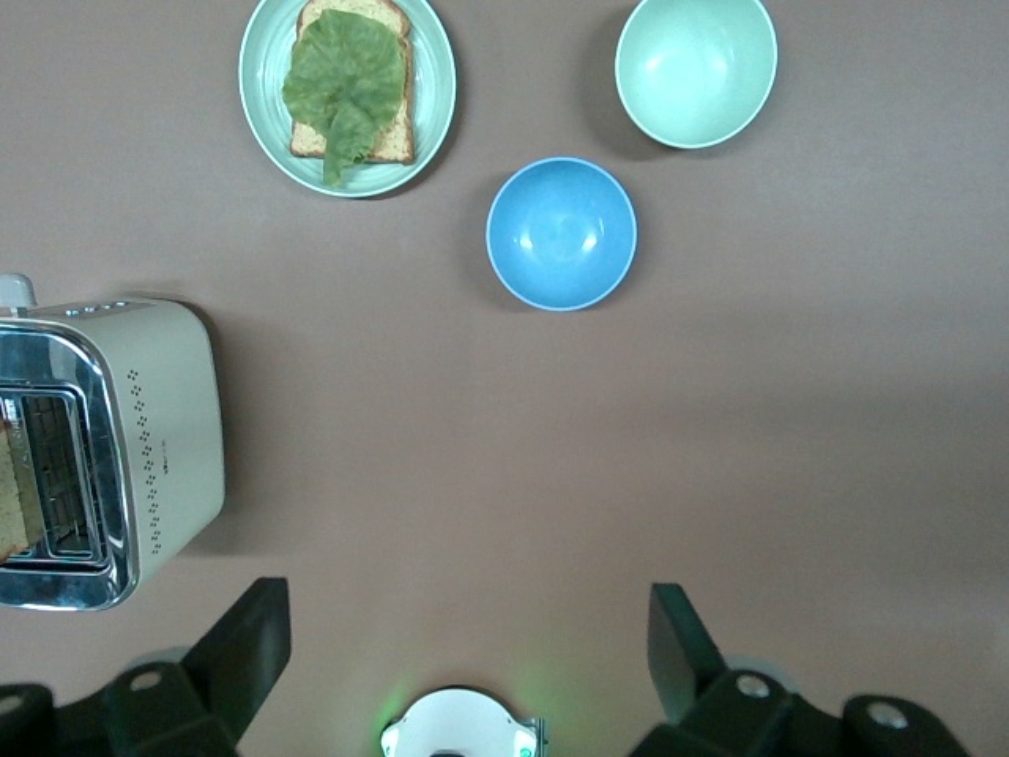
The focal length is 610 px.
<question>Should I advise someone starting from the toast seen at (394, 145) to search to the right in the image for the toaster?</question>
<answer>no</answer>
<question>If some code reports x(the toast) > x(the toaster) for this photo, which way across the image, left or right, does its x-axis run?</question>
<answer>right</answer>
<question>If the plate seen at (264, 59) were slid sideways to the farther side edge of the photo, which edge would it reach, left or right?</question>
<answer>right</answer>
